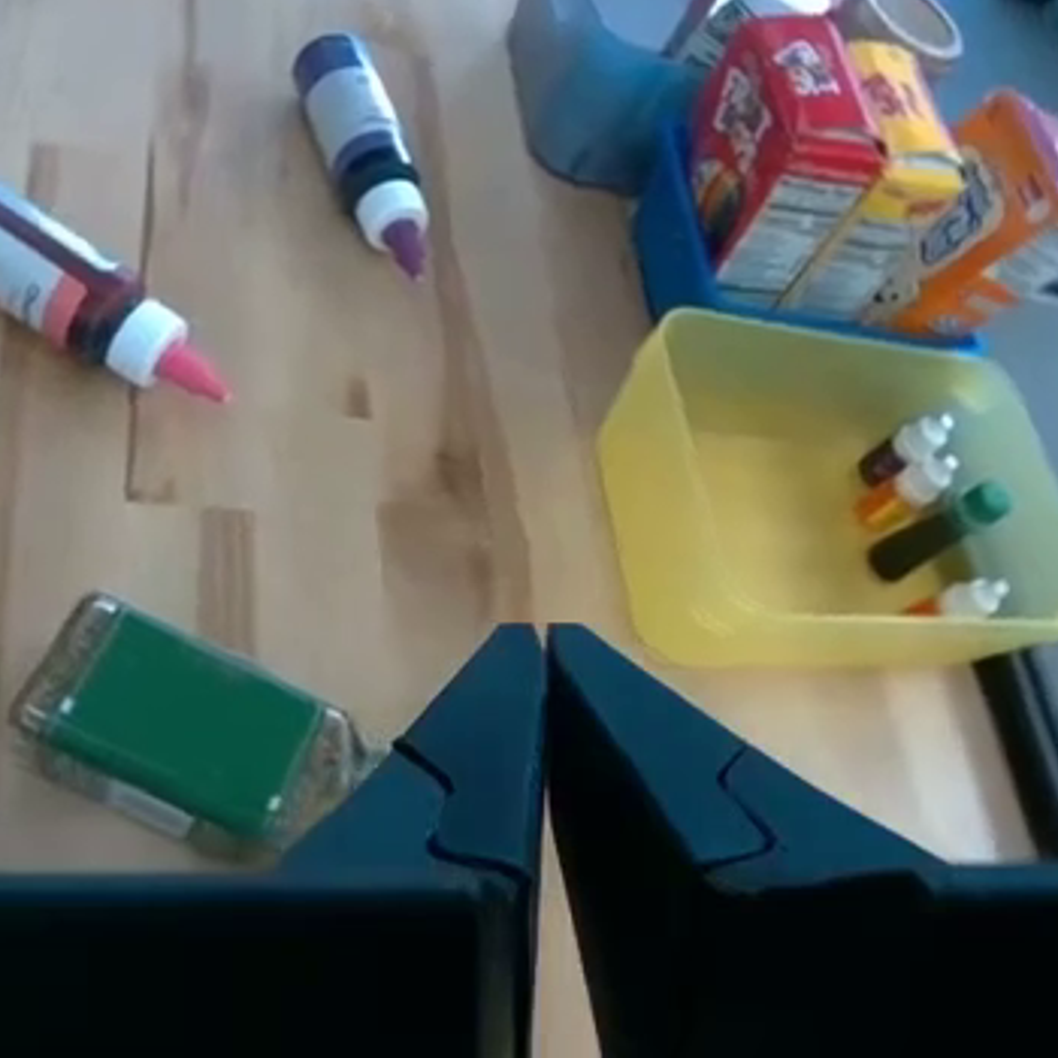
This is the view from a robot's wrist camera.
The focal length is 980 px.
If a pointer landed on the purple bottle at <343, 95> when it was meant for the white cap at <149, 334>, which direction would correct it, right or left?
Left.
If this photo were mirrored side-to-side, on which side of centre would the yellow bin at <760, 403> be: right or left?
Left.
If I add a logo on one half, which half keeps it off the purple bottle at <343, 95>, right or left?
Right.
